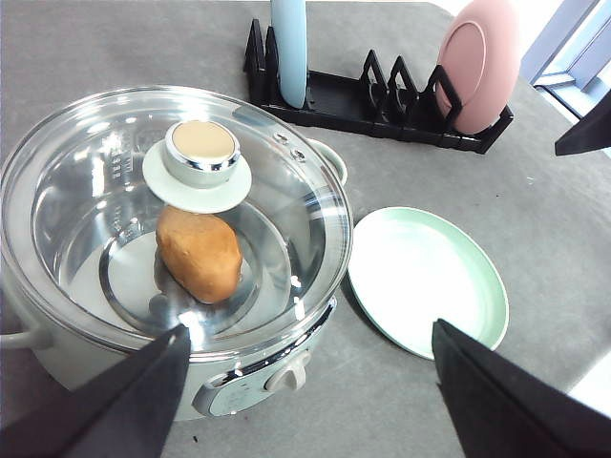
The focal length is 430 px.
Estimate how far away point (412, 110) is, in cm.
67.3
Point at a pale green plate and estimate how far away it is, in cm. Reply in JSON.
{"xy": [416, 269], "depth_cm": 54.1}
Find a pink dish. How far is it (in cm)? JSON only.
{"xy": [478, 57], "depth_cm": 62.1}
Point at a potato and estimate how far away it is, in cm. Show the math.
Position in the image: (198, 245)
Edge pixels: (158, 248), (239, 265)
Apparent size = √((239 − 158)² + (265 − 248)²) = 83 px
Physical size ≈ 6.8 cm
Distance from the camera = focal length × physical size / apparent size = 430 × 6.8 / 83 = 35.2 cm
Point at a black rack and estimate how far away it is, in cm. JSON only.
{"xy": [372, 105], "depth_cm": 68.8}
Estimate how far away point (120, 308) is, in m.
0.357
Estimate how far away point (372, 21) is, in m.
0.932
